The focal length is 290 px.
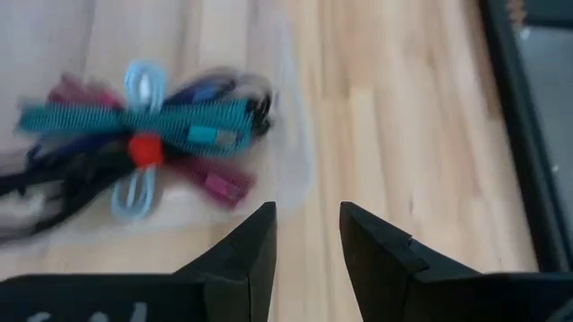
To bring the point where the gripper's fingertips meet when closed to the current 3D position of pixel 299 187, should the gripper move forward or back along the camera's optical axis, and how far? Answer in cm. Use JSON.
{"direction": "forward", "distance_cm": 13.0}

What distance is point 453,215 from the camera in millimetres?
255

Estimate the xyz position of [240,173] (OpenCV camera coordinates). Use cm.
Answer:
(-3.5, 0.8, 23.4)

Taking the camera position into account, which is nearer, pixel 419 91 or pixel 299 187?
pixel 299 187

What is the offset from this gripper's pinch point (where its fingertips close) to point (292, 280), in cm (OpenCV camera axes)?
(-0.4, 7.0, 11.1)

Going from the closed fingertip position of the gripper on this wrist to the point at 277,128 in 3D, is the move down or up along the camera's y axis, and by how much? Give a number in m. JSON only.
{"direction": "up", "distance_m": 0.048}

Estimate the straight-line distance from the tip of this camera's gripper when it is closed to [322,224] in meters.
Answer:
0.131

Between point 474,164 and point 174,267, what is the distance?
278 millimetres

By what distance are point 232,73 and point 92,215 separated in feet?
0.518

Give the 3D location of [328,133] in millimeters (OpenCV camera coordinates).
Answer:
(39, -26, 256)

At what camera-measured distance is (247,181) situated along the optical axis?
23.2cm

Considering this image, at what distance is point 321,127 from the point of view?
256 mm

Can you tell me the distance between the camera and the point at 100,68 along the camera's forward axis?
24.3 cm

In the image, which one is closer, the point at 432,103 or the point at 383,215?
the point at 383,215

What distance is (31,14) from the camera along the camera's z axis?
0.815 feet

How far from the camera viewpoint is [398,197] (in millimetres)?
251

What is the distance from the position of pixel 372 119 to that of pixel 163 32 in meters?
0.206

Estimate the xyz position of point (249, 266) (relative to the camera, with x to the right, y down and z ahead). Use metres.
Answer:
(-0.007, 0.021, 0.060)

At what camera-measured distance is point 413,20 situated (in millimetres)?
305

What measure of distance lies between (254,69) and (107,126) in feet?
0.424

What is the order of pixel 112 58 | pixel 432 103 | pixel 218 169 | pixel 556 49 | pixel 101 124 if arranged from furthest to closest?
pixel 556 49, pixel 432 103, pixel 112 58, pixel 218 169, pixel 101 124

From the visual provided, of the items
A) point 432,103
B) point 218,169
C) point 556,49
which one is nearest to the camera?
point 218,169

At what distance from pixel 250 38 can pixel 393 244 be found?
24.8cm

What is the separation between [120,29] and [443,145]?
31.3 cm

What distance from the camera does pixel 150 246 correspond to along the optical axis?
21.2 centimetres

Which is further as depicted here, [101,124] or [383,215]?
[383,215]

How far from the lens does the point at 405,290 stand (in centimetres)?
6.2
